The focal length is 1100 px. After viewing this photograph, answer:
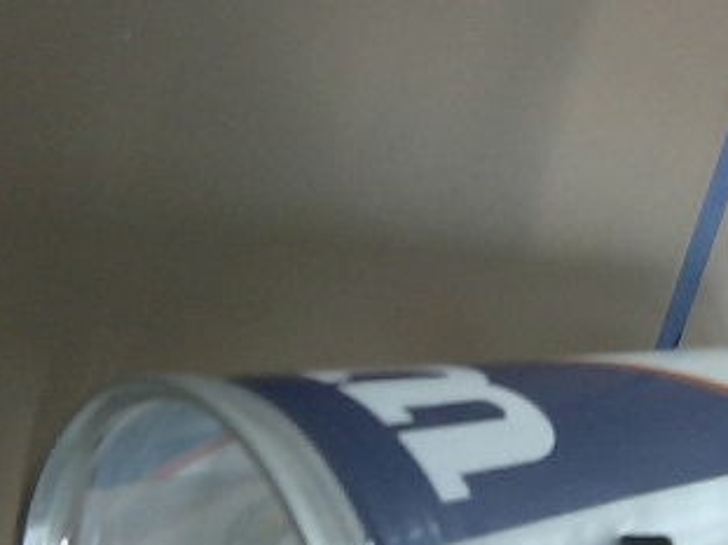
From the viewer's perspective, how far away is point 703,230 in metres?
0.26

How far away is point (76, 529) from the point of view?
0.584ft

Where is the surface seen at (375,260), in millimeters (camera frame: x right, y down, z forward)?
(2, -2, 203)

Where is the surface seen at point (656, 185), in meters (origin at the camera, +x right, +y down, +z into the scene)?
(0.066, -0.020, 0.246)

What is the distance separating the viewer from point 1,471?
172 mm

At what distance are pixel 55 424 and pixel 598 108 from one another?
124 mm

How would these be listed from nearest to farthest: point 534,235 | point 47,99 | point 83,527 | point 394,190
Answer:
point 47,99
point 83,527
point 394,190
point 534,235

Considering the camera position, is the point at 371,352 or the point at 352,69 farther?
the point at 371,352

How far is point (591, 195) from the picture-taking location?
23.3 centimetres

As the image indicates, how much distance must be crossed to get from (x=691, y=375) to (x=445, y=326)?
0.05m

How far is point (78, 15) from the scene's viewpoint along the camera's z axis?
157mm

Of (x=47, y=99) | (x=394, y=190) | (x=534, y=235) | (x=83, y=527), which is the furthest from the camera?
(x=534, y=235)

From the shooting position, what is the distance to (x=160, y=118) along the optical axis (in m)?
0.17

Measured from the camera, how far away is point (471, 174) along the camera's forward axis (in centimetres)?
21.1

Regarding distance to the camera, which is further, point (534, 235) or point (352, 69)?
point (534, 235)

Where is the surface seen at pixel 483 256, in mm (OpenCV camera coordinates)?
(24, -3, 220)

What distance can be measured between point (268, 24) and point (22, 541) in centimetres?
9.1

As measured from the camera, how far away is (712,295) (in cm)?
27.5

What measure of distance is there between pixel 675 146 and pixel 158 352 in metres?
0.13

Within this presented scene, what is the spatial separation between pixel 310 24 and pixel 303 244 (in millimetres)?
37

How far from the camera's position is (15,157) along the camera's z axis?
158 millimetres

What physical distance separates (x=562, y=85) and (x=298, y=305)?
0.07 meters
